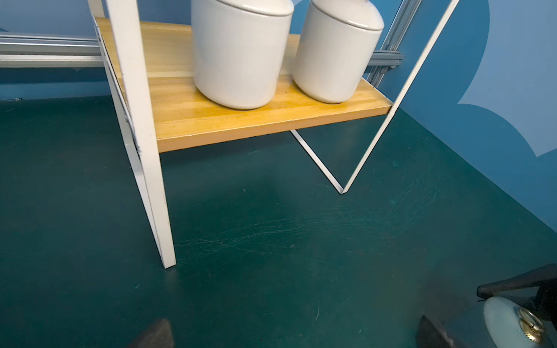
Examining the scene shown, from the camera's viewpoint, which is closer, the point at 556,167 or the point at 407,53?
the point at 556,167

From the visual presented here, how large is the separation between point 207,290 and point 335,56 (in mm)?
256

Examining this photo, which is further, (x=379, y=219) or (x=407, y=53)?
(x=407, y=53)

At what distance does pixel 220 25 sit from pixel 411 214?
40.3 centimetres

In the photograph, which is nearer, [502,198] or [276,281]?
[276,281]

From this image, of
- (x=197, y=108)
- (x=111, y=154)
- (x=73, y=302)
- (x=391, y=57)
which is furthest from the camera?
(x=391, y=57)

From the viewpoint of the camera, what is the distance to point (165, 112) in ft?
0.64

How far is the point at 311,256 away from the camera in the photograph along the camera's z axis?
32.3 centimetres

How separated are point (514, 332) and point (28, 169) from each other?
55.4 cm

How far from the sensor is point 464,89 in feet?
2.05

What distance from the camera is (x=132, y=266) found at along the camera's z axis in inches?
10.57

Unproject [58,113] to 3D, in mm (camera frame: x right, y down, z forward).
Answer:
(-318, -82, 384)

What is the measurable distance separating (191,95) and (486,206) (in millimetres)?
594

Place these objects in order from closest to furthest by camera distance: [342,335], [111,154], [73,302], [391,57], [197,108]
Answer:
1. [197,108]
2. [73,302]
3. [342,335]
4. [111,154]
5. [391,57]

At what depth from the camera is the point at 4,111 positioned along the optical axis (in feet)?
1.20

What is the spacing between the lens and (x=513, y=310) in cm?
23.6

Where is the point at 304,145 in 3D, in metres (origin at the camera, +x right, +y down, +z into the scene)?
(0.050, -0.048, 0.469)

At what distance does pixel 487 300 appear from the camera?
0.26 metres

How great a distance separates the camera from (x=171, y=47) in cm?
26.4

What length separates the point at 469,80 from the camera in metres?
0.61

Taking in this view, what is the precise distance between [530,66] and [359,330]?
25.68 inches

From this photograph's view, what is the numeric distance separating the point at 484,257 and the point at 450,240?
61mm

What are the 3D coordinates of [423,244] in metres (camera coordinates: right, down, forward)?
(0.234, 0.106, 0.383)
